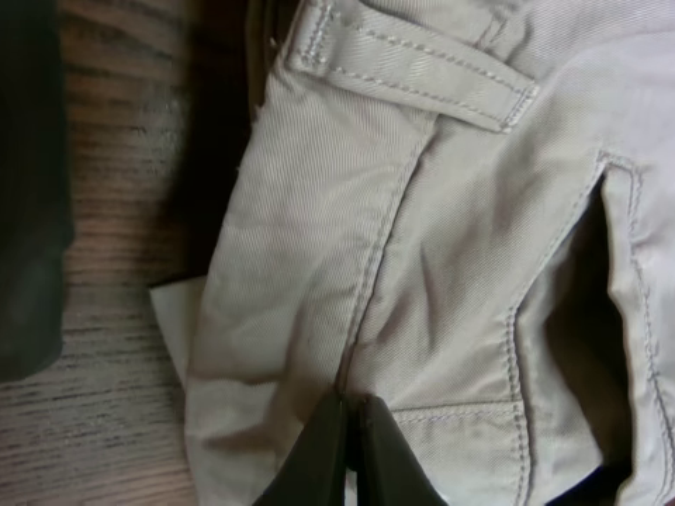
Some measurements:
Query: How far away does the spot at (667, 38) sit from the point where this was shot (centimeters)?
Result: About 16.1 centimeters.
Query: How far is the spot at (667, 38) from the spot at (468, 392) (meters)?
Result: About 0.147 meters.
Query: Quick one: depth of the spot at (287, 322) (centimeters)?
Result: About 11.6 centimeters.
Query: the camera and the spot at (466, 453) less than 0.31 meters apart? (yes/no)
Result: Yes.
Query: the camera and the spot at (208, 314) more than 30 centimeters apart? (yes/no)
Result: No.
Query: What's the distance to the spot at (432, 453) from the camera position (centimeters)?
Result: About 14.2 centimeters.
